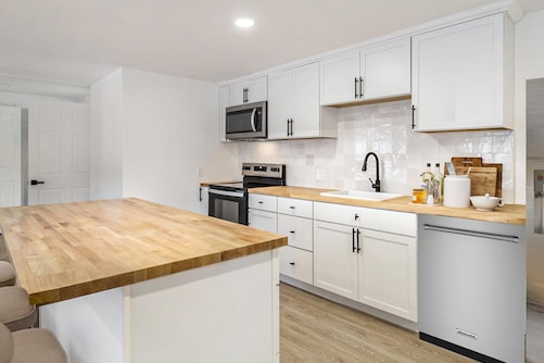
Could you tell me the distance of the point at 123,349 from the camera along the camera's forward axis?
1.06 meters

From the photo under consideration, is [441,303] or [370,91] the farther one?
[370,91]

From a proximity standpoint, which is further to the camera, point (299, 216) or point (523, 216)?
point (299, 216)

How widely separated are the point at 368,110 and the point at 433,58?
33.5 inches

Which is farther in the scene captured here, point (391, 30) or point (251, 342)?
point (391, 30)

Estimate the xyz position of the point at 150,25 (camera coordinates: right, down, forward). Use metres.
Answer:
(-0.96, -1.23, 2.61)

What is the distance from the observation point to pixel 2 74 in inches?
163

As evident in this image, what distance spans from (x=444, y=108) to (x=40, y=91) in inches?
233

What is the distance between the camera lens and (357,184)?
3.51 m

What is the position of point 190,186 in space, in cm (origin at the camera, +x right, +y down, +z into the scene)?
(-109, 6, 452)

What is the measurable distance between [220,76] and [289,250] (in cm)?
241

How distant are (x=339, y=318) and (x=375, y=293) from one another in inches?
13.8

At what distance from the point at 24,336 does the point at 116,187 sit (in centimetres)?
303

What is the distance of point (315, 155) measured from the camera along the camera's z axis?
12.9 feet

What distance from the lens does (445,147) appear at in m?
2.89

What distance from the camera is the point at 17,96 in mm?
5629

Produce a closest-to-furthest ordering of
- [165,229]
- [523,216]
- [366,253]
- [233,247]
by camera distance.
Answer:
[233,247], [165,229], [523,216], [366,253]

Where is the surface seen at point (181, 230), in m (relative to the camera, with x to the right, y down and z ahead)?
(-0.44, 0.24, 1.65)

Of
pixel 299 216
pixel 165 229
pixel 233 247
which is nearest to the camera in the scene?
pixel 233 247

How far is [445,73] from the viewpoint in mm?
2569

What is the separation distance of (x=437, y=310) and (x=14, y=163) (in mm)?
6159

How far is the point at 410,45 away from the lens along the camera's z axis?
2.75 meters

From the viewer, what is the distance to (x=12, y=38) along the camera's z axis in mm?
2875
